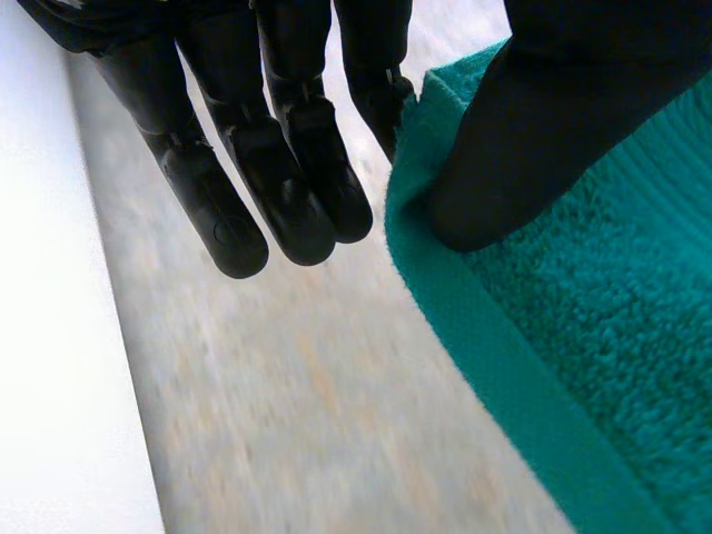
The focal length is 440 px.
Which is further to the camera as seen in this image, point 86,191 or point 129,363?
point 86,191

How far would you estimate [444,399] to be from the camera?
476mm

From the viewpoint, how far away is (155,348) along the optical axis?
57.9 centimetres

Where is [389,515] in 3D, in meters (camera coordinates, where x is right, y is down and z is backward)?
(0.033, 0.246, -0.435)

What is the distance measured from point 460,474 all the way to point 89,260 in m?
0.560

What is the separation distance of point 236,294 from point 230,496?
24.7 centimetres

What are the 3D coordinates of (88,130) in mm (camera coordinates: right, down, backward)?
(-511, -267, -824)

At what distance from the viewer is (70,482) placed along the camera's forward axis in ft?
1.299

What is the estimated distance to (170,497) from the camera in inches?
19.08

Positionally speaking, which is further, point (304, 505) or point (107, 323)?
point (107, 323)

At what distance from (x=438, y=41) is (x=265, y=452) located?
2.273 feet

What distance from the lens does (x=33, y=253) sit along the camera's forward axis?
0.511 m

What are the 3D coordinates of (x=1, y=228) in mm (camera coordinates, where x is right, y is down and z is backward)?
(-394, -47, -479)

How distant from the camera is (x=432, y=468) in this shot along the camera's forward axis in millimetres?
447

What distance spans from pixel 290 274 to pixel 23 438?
1.067 feet

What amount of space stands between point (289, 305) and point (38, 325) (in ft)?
0.897

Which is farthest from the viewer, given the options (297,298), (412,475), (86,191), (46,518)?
(86,191)

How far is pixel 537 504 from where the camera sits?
0.415 meters

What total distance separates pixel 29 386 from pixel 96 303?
0.187 metres

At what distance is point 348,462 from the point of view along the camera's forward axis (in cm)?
46.6

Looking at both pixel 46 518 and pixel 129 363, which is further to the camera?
pixel 129 363

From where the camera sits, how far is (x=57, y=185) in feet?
2.077

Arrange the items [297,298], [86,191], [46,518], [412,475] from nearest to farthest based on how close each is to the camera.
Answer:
[46,518]
[412,475]
[297,298]
[86,191]
